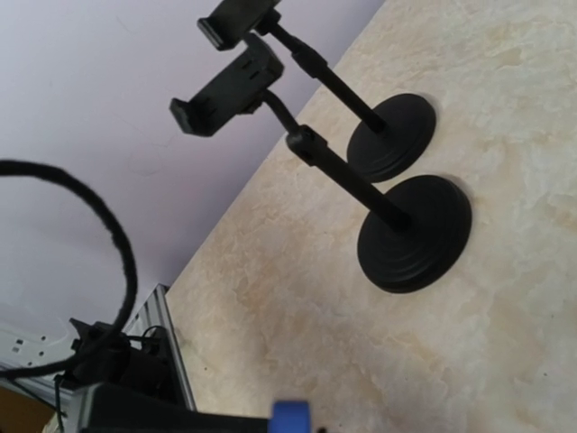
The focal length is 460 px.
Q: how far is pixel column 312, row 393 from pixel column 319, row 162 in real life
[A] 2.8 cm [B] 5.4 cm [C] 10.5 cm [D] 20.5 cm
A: [D] 20.5 cm
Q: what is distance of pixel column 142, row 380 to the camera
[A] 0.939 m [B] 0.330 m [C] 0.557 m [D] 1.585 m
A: [C] 0.557 m
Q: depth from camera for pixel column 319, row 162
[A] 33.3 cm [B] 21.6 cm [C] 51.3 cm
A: [A] 33.3 cm
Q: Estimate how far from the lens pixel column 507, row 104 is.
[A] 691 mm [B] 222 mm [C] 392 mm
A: [C] 392 mm
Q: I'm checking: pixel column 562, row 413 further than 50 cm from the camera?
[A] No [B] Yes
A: [A] No
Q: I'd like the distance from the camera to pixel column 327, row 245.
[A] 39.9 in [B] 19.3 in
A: [B] 19.3 in
